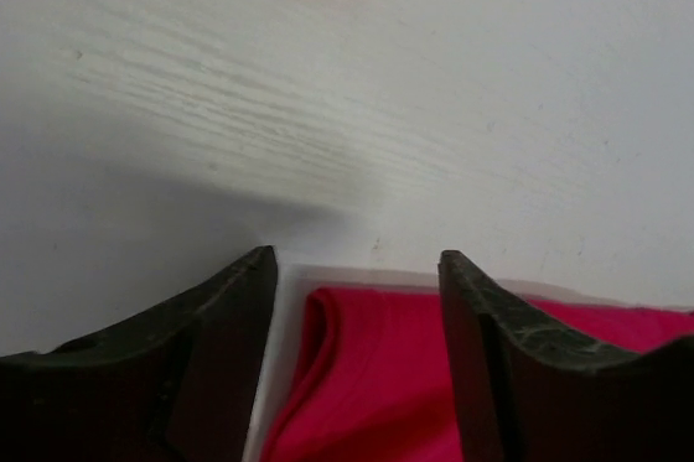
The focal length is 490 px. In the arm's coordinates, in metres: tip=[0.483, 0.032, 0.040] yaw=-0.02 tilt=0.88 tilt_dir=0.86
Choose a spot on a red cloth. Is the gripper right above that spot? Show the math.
Red cloth: pixel (364, 429)
Going straight down, the gripper lands at: (324, 244)
Offset right in the picture ≈ 0.012 m
Offset up in the picture ≈ -0.075 m
Picture right, in the arm's axes = (cos(yaw), sin(yaw)) = (cos(-0.02), sin(-0.02)) = (1.000, -0.020)
Picture up, in the arm's axes = (-sin(yaw), cos(yaw)) = (0.020, 1.000)
Move = offset right × picture right + offset up × picture up = 0.012 × (1.000, -0.020) + (-0.075) × (0.020, 1.000) = (0.011, -0.075) m
Goal = tip + move = (0.483, 0.032) + (0.011, -0.075) = (0.494, -0.043) m
Distance to move = √(0.011² + (-0.075)²) = 0.076 m
Lined up (within 0.02 m)? 0.076 ≥ 0.02, so no
